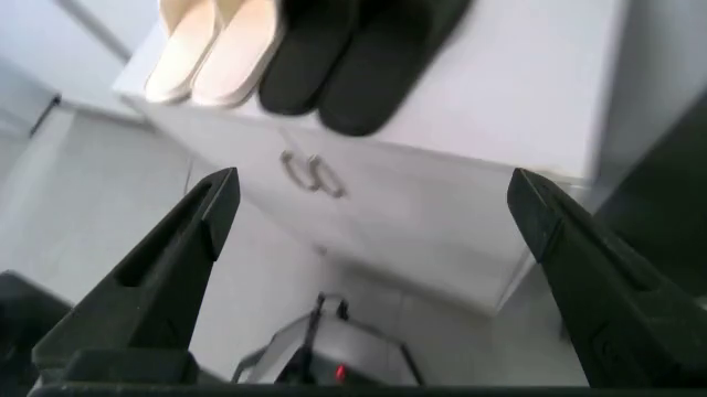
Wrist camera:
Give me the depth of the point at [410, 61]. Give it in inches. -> ~14.1 in
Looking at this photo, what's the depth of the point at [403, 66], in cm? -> ~36.0 cm
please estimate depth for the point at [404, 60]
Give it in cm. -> ~36.1 cm
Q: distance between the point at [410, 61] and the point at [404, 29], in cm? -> ~3.8 cm
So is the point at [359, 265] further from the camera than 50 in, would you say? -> No
